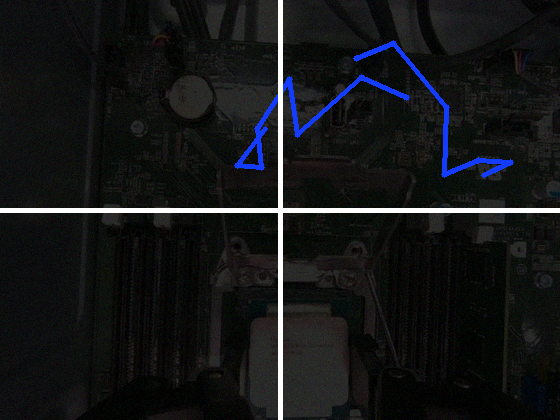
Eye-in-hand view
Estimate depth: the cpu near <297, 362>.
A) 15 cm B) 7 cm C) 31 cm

A) 15 cm

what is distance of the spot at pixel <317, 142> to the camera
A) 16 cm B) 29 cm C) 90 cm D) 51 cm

A) 16 cm

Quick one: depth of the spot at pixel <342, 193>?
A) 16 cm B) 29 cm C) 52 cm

A) 16 cm

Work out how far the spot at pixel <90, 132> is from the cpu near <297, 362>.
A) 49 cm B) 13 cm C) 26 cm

B) 13 cm

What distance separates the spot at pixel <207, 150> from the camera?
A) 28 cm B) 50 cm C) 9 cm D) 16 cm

D) 16 cm

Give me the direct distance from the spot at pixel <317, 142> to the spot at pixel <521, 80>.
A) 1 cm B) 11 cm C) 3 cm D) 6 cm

B) 11 cm

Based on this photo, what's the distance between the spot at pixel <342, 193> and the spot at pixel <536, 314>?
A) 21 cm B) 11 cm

B) 11 cm

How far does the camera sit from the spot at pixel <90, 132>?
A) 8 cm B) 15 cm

B) 15 cm

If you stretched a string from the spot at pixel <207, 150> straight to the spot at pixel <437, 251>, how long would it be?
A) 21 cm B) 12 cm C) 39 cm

B) 12 cm

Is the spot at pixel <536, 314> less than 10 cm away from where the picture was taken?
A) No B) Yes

A) No

